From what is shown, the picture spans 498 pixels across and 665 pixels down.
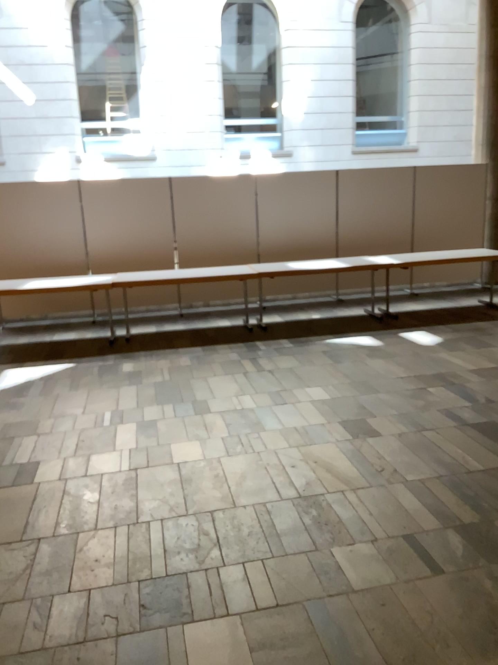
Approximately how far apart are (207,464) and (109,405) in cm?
141

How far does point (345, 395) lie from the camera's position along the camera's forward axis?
174 inches

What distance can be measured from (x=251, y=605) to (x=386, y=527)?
2.65 ft

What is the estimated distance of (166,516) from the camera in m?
2.82

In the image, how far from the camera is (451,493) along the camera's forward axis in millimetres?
2924

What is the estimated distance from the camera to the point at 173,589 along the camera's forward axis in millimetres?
2293

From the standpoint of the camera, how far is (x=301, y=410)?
4.17 meters

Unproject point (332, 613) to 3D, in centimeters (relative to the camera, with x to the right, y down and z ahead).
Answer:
(32, 110, 212)

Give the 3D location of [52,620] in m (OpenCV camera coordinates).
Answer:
(-0.76, 1.14, 2.16)

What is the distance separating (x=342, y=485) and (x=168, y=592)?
3.81 feet

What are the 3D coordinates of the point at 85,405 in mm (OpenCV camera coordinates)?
(-1304, 642, 4477)

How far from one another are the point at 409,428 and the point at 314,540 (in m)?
1.44

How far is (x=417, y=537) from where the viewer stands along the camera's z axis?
8.41 ft

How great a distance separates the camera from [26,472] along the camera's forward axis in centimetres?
338

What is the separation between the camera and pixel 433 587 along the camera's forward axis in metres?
2.24

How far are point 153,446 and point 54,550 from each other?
1.13m

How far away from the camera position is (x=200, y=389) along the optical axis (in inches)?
186

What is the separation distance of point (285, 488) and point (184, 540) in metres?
0.68
